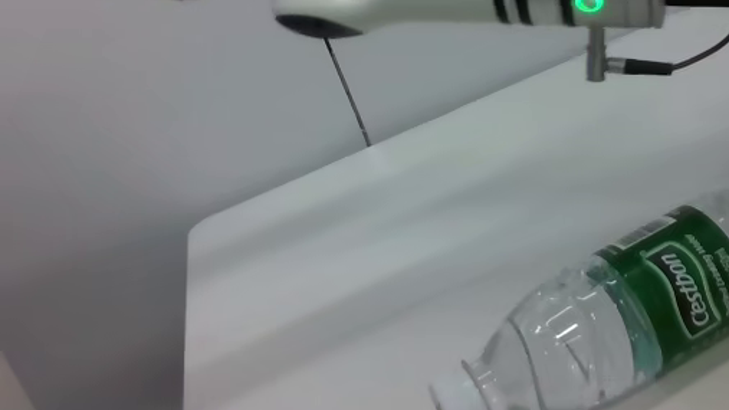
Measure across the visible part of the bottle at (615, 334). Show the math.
True size ≈ 5.9 cm
Opposite edges: (576, 266), (644, 384)
Apparent size = √((644 − 576)² + (384 − 266)²) = 136 px
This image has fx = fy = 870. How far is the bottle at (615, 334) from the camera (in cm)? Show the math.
Distance = focal length × true size / apparent size = 870 × 5.9 / 136 = 37.7 cm
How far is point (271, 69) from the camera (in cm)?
84.9
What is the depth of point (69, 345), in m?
0.851
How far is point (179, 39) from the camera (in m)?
0.815
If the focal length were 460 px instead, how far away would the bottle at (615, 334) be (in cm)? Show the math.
Distance = focal length × true size / apparent size = 460 × 5.9 / 136 = 20.0 cm
